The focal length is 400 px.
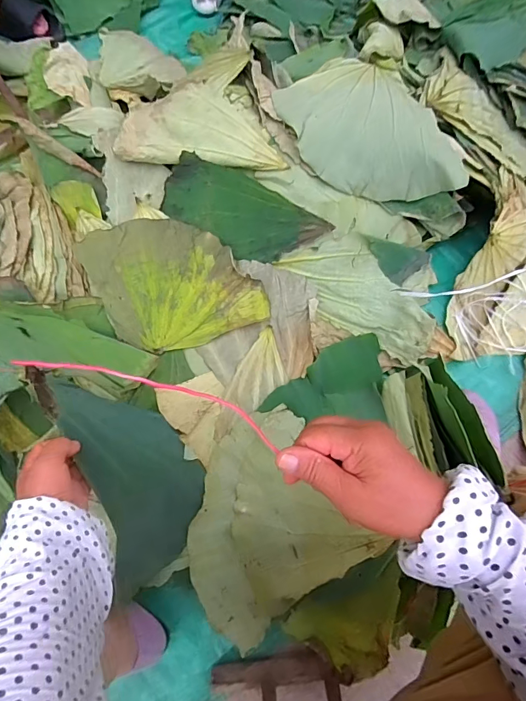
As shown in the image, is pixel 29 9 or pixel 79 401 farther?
pixel 29 9

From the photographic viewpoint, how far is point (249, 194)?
77.9 cm

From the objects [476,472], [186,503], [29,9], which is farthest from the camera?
[29,9]

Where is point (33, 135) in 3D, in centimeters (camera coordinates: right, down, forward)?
(-41.4, -38.8, 72.8)

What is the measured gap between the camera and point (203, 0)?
1.203 m

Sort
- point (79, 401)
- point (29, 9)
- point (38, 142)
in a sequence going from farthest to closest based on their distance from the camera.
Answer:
1. point (29, 9)
2. point (38, 142)
3. point (79, 401)

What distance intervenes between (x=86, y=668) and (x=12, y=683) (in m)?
0.080

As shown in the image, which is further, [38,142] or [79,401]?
[38,142]

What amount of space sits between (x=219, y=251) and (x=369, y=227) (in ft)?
1.018

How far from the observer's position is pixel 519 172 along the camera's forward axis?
89.0 cm

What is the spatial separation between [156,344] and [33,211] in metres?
0.363

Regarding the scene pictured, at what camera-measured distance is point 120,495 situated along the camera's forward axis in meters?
0.545

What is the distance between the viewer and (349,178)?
2.566ft

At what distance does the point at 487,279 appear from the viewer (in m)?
0.869

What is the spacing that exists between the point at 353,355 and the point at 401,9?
895mm

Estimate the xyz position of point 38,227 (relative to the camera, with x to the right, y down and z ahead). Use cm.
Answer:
(-44.0, -24.3, 79.2)

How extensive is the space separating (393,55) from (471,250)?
19.40 inches

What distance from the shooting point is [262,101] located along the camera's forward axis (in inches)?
30.15

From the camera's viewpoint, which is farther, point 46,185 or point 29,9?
point 29,9

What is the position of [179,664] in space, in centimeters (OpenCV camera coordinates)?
(-14.2, 53.3, 68.6)

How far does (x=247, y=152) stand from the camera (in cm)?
75.0

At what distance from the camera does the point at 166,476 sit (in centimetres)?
59.7

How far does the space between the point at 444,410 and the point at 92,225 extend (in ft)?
2.347
